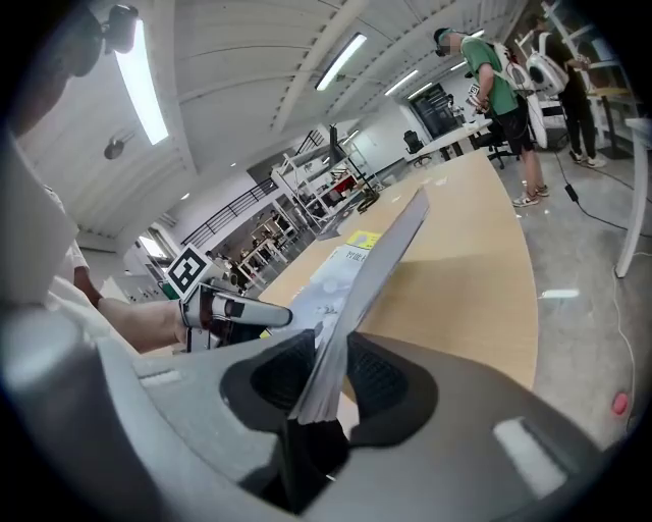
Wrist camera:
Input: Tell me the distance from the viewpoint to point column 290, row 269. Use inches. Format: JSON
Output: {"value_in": 33.7}
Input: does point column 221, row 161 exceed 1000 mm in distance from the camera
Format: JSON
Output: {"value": true}
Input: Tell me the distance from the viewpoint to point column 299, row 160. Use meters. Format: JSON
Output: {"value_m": 2.699}
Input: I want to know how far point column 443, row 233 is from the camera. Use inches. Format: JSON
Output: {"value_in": 10.8}
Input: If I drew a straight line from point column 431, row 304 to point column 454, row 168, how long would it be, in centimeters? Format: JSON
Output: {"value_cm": 63.4}
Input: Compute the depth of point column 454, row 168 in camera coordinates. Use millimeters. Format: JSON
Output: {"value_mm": 471}
